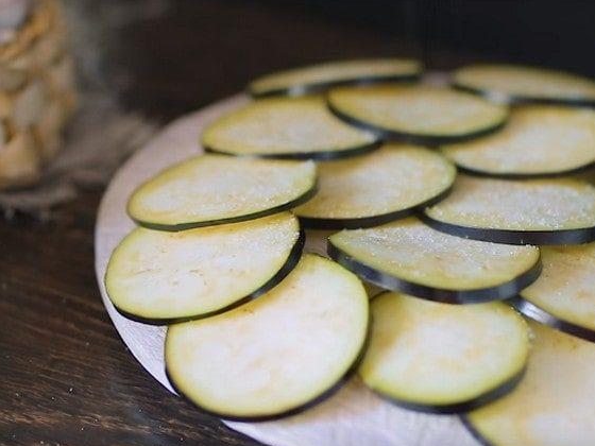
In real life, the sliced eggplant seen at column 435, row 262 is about 8 centimetres long.
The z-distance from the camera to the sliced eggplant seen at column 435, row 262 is 46 centimetres.
